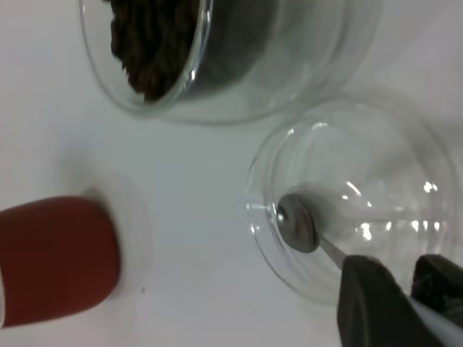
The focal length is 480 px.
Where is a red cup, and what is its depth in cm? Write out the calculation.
Pixel: (47, 255)
Endpoints: (33, 203), (61, 316)
Size in the image = sqrt((61 - 33)^2 + (316 - 203)^2) = 116 px
True size ≈ 8.4 cm
Depth = focal length * true size / size in the image = 480 * 8.4 / 116 = 34.8 cm
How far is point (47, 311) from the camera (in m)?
0.339
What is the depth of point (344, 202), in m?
0.200
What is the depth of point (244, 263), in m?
0.256
